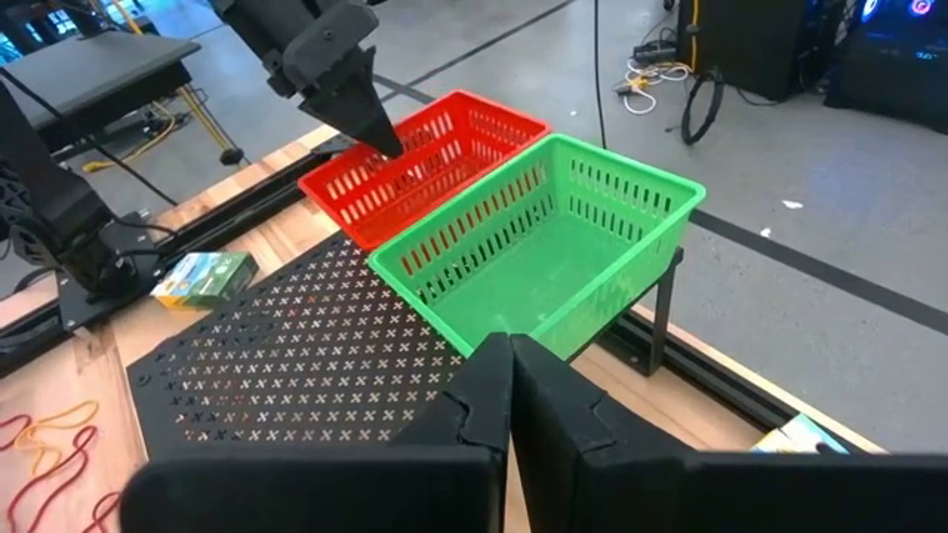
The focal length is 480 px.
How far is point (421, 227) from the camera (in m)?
0.286
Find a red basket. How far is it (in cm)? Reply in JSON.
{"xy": [376, 191], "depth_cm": 38.6}
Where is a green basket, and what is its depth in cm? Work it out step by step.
Pixel: (538, 252)
Opposite edges: (489, 174), (617, 314)
Apparent size = √((617 − 489)² + (314 − 174)²) = 190 px
Actual size ≈ 11.5 cm
Depth = focal length × actual size ÷ apparent size = 480 × 11.5 ÷ 190 = 29.1 cm
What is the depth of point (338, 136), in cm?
76.3
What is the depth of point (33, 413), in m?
0.511
